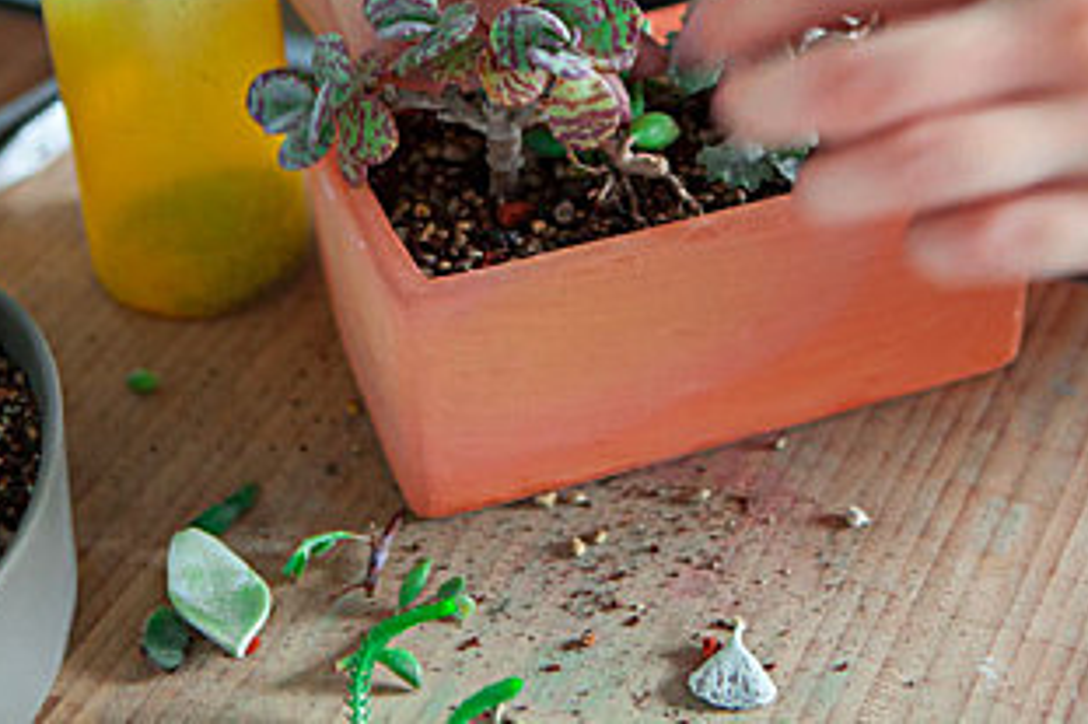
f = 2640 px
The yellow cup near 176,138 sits 629 mm from the camera.
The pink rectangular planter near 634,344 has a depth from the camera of 583 mm.
